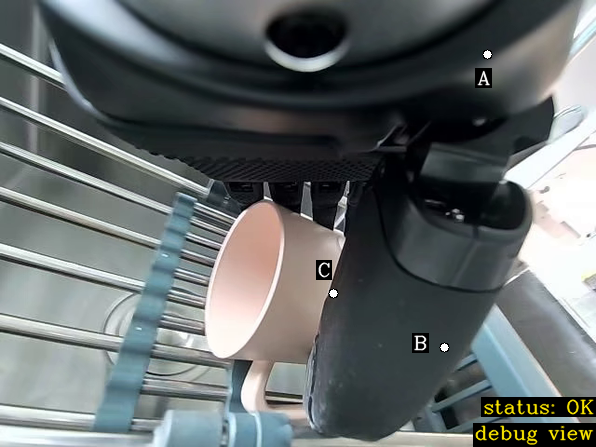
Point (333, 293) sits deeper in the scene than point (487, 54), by 3.8 centimetres.
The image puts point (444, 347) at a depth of 6.8 centimetres.
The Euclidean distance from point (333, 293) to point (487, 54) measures 6.1 centimetres.
